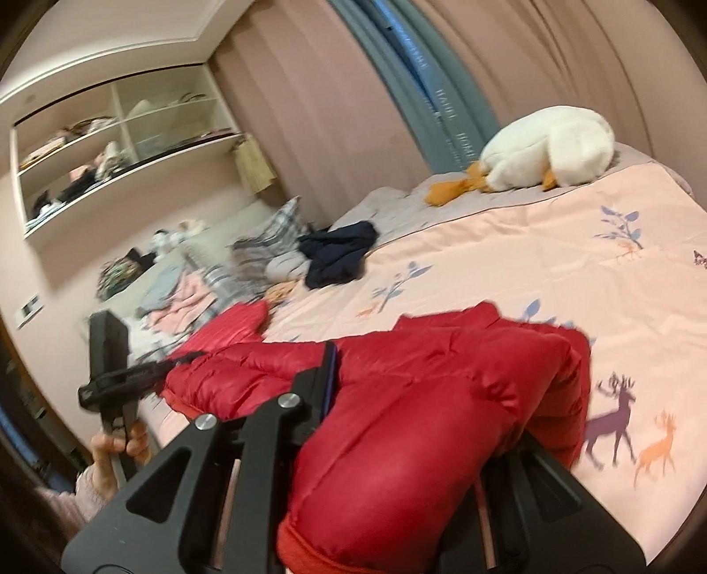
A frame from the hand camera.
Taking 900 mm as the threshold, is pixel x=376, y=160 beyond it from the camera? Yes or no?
yes
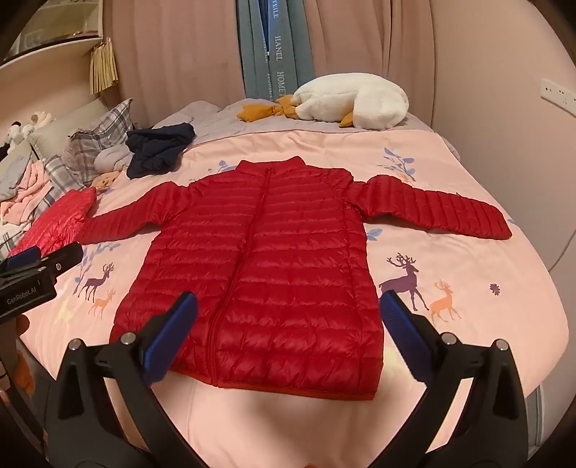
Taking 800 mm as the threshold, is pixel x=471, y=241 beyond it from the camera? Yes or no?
no
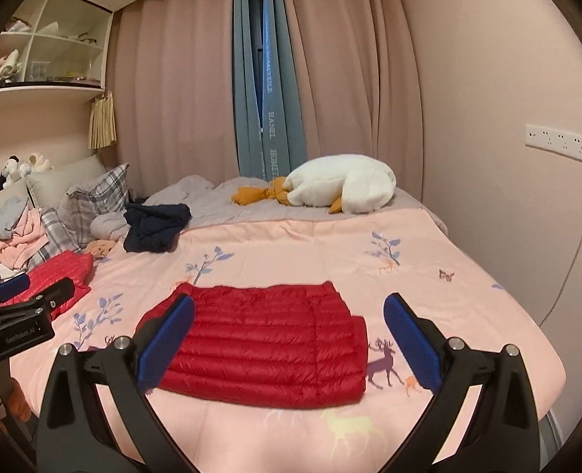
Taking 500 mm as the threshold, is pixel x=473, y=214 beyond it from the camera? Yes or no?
yes
